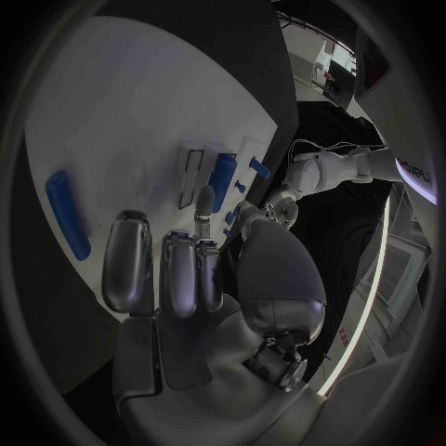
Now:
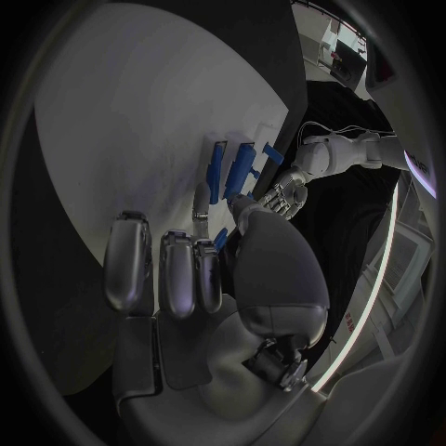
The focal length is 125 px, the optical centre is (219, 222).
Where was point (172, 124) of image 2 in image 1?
[145, 130]
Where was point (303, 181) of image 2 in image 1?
[293, 199]
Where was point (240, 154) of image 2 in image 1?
[219, 165]
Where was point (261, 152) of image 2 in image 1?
[247, 167]
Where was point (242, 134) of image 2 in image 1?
[223, 145]
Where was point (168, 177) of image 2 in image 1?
[142, 183]
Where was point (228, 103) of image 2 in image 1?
[206, 112]
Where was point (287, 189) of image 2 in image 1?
[278, 207]
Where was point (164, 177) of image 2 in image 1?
[138, 183]
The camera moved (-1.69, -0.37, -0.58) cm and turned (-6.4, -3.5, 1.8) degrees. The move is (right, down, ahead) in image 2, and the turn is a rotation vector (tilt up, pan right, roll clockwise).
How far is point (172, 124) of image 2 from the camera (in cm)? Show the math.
Match in image 1: (145, 130)
Lens distortion: too large to triangulate
Depth ≈ 7.1 cm
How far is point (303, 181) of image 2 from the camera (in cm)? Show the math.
Match in image 1: (293, 199)
Lens distortion: too large to triangulate
Depth ≈ 35.8 cm
